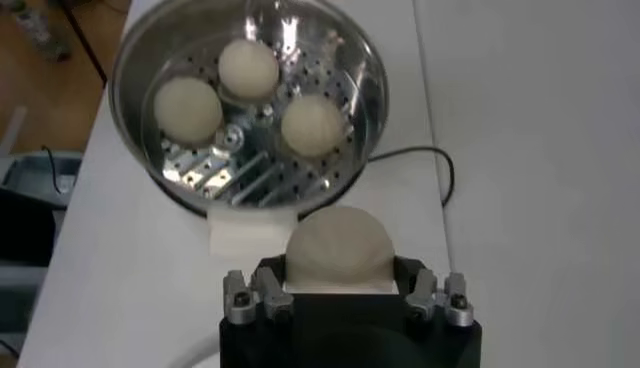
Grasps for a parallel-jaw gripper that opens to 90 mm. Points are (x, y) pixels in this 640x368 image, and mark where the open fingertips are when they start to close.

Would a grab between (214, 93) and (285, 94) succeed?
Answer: No

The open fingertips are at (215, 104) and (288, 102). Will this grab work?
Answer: No

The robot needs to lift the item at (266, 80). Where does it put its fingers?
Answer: [[213, 76], [283, 72]]

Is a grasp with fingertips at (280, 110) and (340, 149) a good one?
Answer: Yes

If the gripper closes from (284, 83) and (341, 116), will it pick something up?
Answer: No

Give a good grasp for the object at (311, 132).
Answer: [[276, 121], [348, 136]]

